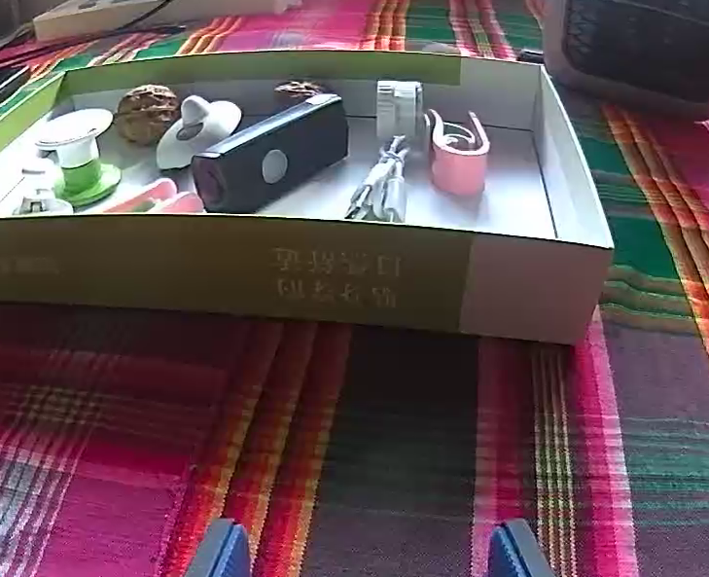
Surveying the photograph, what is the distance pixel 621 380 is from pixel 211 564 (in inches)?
4.78

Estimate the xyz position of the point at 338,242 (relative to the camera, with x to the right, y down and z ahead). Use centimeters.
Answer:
(-0.4, -1.2, 15.2)

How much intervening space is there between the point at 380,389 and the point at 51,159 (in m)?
0.210

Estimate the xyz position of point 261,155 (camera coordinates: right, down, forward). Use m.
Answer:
(-0.033, -0.048, 0.210)

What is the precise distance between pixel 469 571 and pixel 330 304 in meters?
0.082

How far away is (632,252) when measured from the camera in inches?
7.93

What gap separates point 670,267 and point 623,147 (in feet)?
0.325

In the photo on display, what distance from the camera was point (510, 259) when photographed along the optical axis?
0.487 ft

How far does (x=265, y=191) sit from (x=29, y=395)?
0.109m

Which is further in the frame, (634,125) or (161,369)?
(634,125)

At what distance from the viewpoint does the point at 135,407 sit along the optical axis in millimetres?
152

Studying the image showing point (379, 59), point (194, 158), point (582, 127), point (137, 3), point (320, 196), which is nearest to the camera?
point (194, 158)

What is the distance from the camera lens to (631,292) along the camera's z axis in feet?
0.607

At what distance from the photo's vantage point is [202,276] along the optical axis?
166 mm

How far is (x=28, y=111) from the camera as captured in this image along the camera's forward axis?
25.2 cm

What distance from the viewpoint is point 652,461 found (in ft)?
0.443

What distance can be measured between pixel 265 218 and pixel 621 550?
0.386 ft

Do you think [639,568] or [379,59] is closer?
[639,568]

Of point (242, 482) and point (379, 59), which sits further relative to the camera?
point (379, 59)

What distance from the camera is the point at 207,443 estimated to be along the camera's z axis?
0.143 m

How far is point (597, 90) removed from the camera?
1.026 ft

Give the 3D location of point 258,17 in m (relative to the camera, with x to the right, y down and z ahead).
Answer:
(-0.080, -0.231, 0.464)

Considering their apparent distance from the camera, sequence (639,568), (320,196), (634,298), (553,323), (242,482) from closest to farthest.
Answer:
(639,568) → (242,482) → (553,323) → (634,298) → (320,196)
